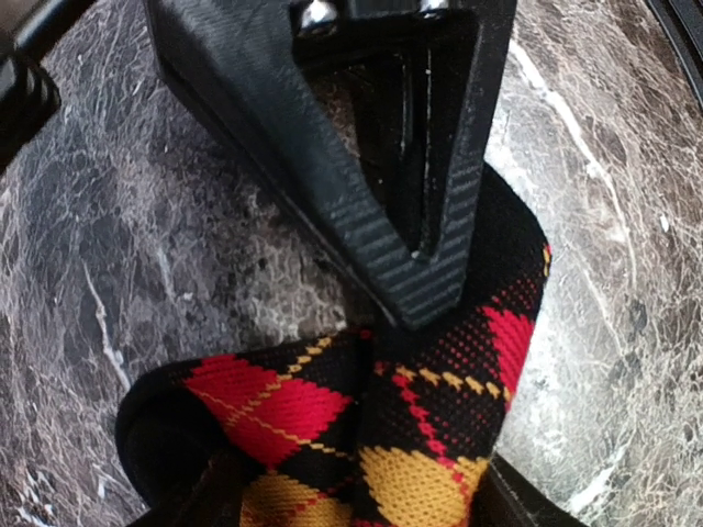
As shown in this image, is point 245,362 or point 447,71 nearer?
point 447,71

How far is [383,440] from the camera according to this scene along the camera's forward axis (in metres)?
0.070

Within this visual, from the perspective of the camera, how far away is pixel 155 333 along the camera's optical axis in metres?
0.110

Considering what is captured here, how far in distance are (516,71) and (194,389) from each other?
0.136 meters

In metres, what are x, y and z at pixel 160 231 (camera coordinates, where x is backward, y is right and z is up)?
(-0.112, -0.059, 0.011)

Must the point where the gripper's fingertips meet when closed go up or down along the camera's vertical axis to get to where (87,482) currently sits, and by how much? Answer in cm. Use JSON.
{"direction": "down", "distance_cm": 3.3}

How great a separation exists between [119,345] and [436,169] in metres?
0.113

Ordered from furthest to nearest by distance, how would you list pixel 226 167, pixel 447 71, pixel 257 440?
pixel 226 167 > pixel 257 440 > pixel 447 71

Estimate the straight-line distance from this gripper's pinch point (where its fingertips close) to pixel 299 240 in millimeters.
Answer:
64

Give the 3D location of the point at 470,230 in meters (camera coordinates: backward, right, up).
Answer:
(-0.076, 0.027, 0.007)

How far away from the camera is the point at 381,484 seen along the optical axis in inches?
2.62

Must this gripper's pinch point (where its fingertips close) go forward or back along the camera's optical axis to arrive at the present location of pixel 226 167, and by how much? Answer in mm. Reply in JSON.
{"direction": "forward", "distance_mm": 19}

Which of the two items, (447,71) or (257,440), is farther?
(257,440)

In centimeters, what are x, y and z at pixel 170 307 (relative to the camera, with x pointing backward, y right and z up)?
(-11.0, -5.4, -1.3)

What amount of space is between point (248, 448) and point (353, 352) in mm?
37

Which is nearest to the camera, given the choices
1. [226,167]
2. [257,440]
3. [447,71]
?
[447,71]

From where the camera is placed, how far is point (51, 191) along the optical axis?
122 mm

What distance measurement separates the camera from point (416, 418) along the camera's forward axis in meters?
0.069

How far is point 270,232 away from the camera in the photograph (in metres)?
0.108

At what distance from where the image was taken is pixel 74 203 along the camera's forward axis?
0.390ft

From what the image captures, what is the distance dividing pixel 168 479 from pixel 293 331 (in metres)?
0.059

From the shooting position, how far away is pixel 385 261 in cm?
6.9

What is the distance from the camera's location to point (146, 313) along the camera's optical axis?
11.1 centimetres

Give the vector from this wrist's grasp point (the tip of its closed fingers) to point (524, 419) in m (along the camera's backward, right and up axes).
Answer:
(-0.001, 0.050, 0.009)

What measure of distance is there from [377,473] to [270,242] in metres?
0.068

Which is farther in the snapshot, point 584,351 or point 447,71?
point 584,351

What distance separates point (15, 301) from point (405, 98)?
0.558ft
